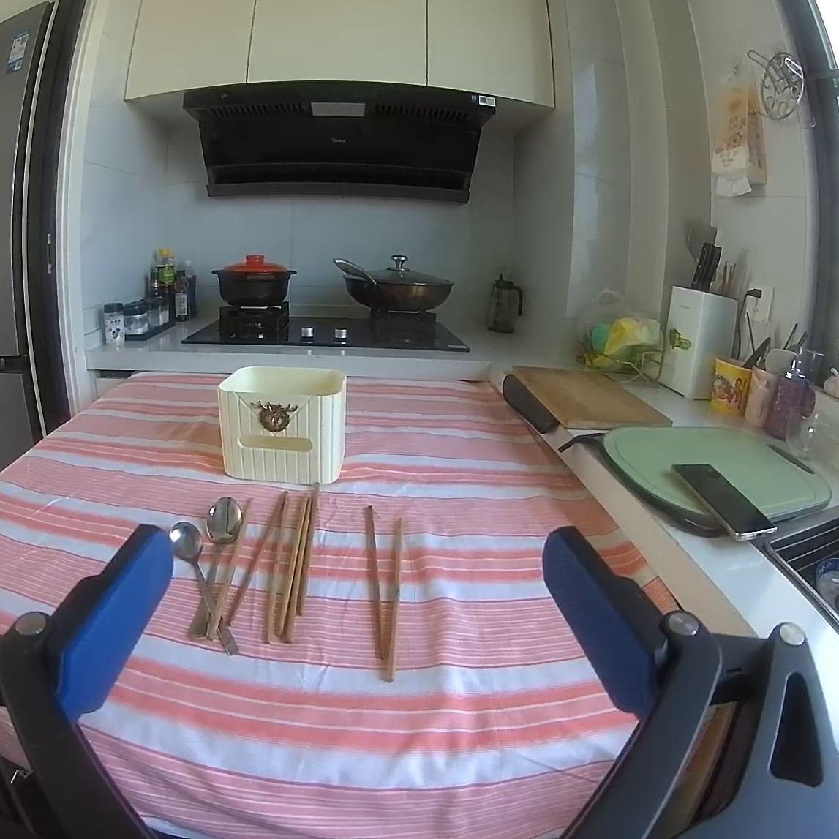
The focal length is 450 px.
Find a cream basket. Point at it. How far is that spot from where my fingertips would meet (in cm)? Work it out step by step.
Where the fingertips would meet: at (359, 518), depth ≈ 12.9 cm
Cream basket: at (284, 418), depth ≈ 55.7 cm
Forward = object depth − fingertip depth = 55.7 − 12.9 = 42.8 cm
Right of the fingertips ≈ -9.1 cm
Down from the fingertips ≈ -0.7 cm
Total distance = √(forward² + right² + down²) = √(42.8² + (-9.1)² + (-0.7)²) = 43.8 cm
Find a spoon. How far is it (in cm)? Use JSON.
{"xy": [186, 536], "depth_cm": 42.7}
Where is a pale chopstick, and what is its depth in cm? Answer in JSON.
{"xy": [398, 550], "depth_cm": 45.5}
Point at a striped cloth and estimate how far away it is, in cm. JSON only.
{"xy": [495, 731], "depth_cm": 24.0}
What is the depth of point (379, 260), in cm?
152.7
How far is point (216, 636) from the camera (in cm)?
32.5
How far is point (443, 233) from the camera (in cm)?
149.6
